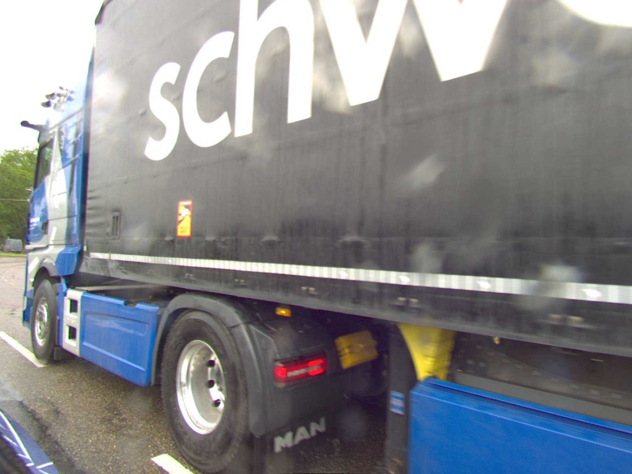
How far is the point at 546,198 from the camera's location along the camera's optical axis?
1281mm

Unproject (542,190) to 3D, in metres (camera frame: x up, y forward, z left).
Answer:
(0.15, 1.29, -0.75)

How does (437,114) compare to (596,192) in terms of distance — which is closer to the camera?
(596,192)

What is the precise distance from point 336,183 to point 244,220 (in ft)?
2.52

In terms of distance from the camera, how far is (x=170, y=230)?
116 inches

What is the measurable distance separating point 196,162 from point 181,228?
18.0 inches

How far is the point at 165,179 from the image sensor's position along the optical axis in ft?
9.70

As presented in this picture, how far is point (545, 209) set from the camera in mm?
1292

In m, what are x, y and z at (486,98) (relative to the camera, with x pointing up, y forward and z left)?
(0.49, 1.41, -0.62)

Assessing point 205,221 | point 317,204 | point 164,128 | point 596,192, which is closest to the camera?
point 596,192

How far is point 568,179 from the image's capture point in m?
1.24

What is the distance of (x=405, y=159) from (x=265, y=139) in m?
0.90

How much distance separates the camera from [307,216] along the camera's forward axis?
1.97 meters

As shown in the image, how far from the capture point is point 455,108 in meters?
1.47

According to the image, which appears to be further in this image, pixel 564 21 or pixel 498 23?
pixel 498 23

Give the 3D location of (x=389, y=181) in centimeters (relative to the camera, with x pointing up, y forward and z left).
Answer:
(23, 166, -31)

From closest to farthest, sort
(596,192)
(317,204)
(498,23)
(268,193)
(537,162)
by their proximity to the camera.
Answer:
(596,192) < (537,162) < (498,23) < (317,204) < (268,193)

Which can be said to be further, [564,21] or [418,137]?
[418,137]

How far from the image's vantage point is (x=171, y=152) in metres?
2.86

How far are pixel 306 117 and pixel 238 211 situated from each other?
0.73m

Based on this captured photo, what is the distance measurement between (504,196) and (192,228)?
2020 mm

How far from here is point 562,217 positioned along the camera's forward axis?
4.14 ft

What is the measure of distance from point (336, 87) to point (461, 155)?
2.42 ft
